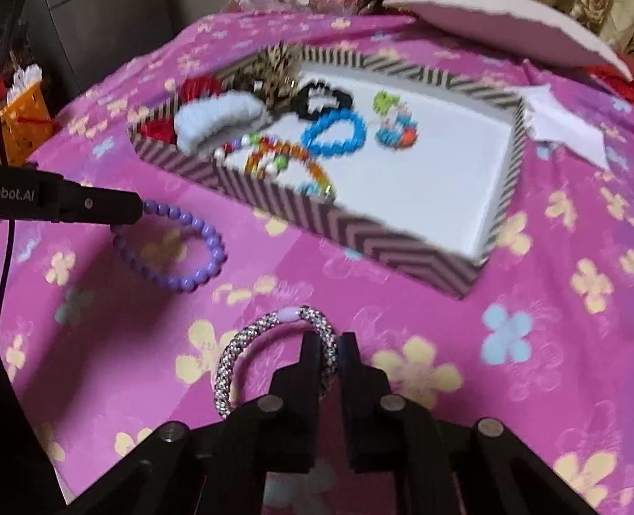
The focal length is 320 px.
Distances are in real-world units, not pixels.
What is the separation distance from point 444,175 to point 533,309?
122 millimetres

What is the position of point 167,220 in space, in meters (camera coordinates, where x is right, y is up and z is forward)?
(-0.119, 0.029, 0.231)

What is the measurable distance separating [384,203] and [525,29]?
441 mm

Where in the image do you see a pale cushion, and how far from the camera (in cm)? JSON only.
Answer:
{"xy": [493, 19], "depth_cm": 33.4}

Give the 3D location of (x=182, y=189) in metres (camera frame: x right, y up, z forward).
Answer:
(-0.116, 0.059, 0.252)

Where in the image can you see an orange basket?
(12,118)

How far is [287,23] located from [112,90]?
0.424 meters

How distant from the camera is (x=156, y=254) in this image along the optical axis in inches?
8.33

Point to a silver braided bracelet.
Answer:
(255, 346)

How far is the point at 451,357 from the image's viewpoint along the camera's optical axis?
14.8 centimetres

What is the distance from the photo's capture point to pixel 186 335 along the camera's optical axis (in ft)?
0.564

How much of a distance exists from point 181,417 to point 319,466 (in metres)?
0.077

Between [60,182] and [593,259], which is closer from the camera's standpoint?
[60,182]

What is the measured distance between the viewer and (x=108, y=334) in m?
0.176

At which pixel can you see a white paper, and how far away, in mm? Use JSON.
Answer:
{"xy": [565, 123], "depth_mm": 245}

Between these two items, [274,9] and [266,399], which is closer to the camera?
[266,399]

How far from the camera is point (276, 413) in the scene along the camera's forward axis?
0.076m

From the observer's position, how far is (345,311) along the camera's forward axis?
172 mm

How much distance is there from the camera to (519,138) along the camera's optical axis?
0.204m

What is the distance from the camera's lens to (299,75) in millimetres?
361

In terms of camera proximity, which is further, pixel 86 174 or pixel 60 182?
pixel 86 174
